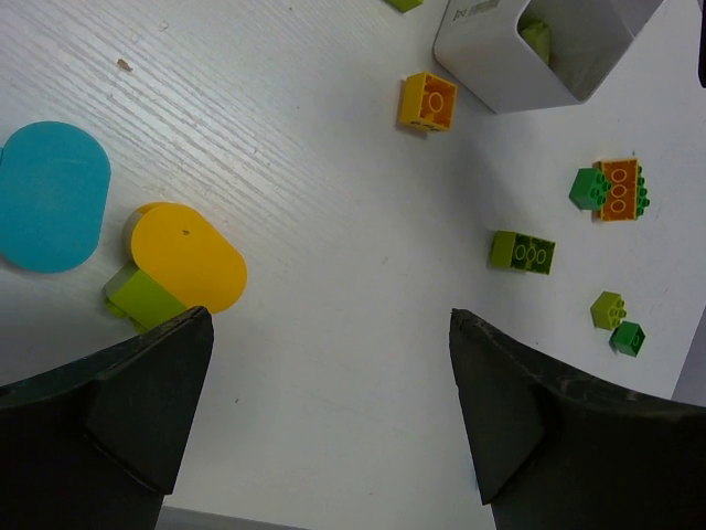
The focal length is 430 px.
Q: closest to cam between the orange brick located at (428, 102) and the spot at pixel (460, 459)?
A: The orange brick located at (428, 102) is closest.
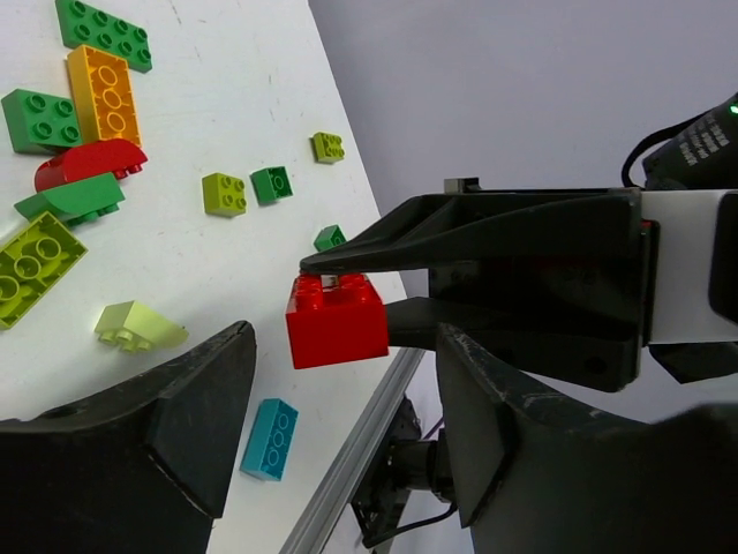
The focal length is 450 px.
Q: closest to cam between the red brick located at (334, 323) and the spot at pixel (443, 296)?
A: The red brick located at (334, 323) is closest.
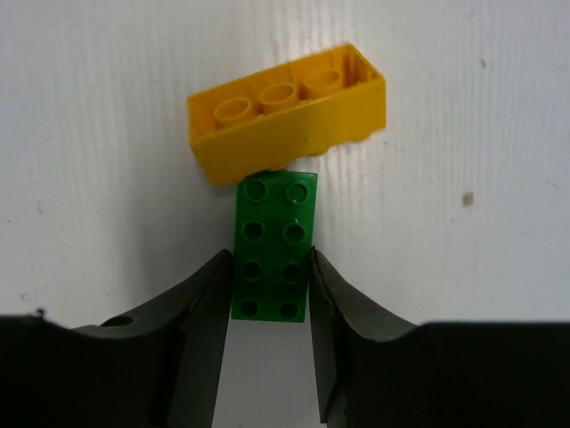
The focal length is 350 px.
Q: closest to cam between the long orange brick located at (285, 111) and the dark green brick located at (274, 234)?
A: The long orange brick is closest.
